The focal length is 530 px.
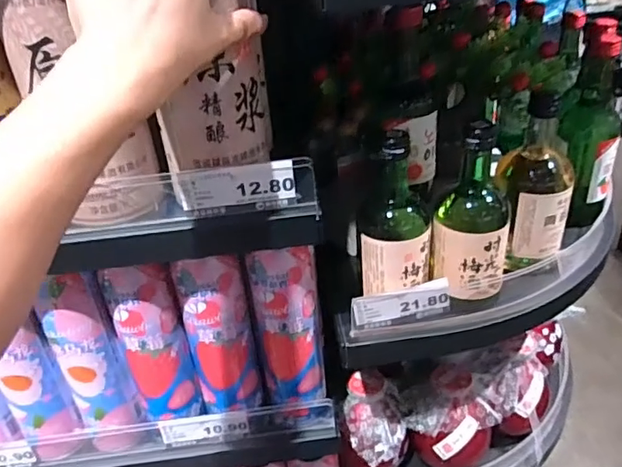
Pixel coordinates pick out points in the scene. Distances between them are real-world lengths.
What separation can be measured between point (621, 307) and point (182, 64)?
94.56 inches

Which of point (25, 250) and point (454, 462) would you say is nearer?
point (25, 250)

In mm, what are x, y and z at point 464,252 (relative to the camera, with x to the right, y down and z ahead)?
(143, 18, 491)

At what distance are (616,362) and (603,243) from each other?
1.544 metres

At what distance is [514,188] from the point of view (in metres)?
0.532

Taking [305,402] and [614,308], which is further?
[614,308]

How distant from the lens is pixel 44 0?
340mm

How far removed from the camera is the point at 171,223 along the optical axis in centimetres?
41.6

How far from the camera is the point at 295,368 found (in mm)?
539

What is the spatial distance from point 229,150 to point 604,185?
45.4 cm

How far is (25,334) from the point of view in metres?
0.495

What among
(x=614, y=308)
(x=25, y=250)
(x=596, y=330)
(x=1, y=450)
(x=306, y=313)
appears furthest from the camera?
(x=614, y=308)

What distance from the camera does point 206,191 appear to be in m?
0.417

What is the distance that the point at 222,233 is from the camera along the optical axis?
43.1 centimetres

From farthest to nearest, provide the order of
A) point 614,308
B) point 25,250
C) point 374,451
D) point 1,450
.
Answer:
point 614,308
point 374,451
point 1,450
point 25,250

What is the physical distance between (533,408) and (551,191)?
323 millimetres

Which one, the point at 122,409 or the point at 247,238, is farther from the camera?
the point at 122,409

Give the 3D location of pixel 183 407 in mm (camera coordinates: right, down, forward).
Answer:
(-135, 184, 558)

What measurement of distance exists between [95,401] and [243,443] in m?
0.161

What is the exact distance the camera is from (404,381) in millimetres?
704

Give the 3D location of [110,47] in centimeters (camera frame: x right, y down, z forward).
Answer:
(-10.3, -9.6, 27.2)

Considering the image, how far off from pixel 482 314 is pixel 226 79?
13.47 inches

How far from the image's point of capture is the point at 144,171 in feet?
1.408
